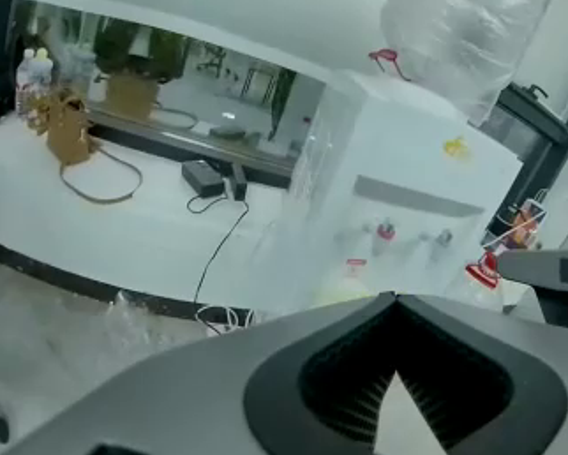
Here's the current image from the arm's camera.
Of the spot at (x=478, y=224) and the spot at (x=561, y=129), the one with the larger depth is the spot at (x=561, y=129).
Out of the spot at (x=514, y=187) and the spot at (x=394, y=76), closest to the camera is the spot at (x=394, y=76).
Between the spot at (x=350, y=103) and the spot at (x=320, y=212), the greater distance from the camera belongs to the spot at (x=320, y=212).
Measured from the camera, the spot at (x=334, y=168) is 31.8 cm away.
distance from the spot at (x=320, y=212) to the spot at (x=478, y=224) is roughly 28.2 cm
